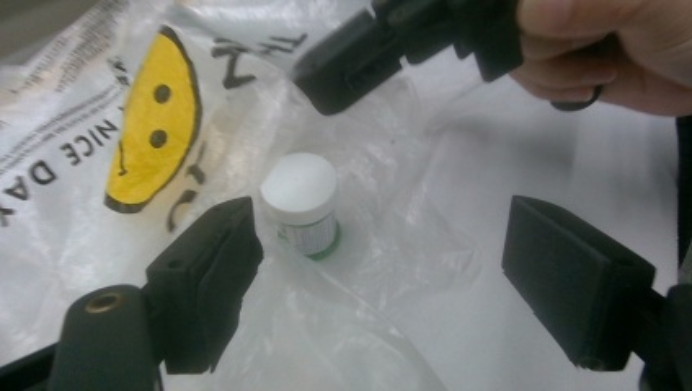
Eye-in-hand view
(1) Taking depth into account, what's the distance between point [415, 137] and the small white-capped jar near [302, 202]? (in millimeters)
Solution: 142 millimeters.
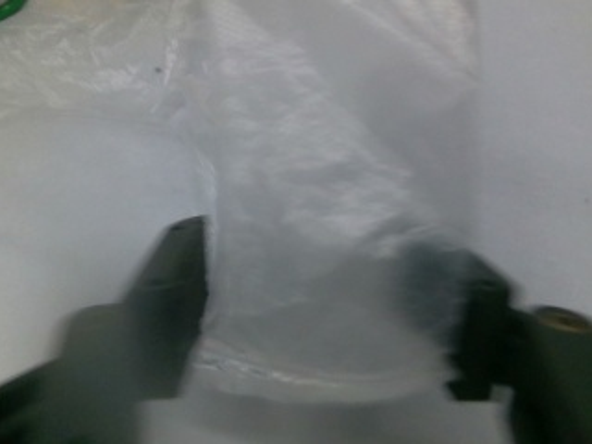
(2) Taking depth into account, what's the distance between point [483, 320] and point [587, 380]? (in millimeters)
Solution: 21 millimeters.
